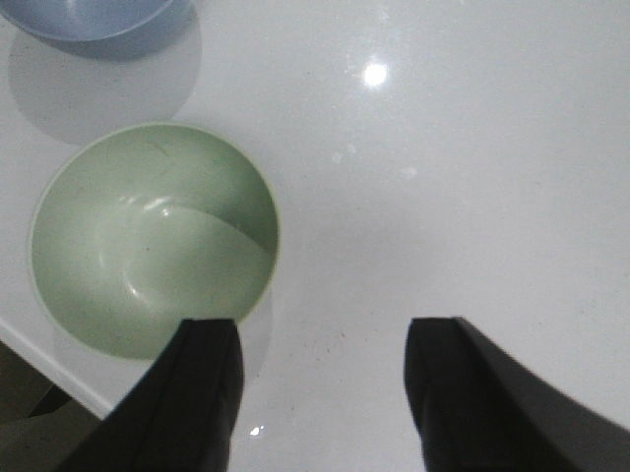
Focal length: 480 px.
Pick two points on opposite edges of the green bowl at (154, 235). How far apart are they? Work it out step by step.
Real size ≈ 12.5 cm
Opposite edges: (36, 288), (266, 186)
Apparent size = √((266 − 36)² + (288 − 186)²) = 252 px
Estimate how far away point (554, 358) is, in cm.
30.0
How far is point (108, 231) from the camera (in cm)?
28.6
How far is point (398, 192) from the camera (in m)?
0.324
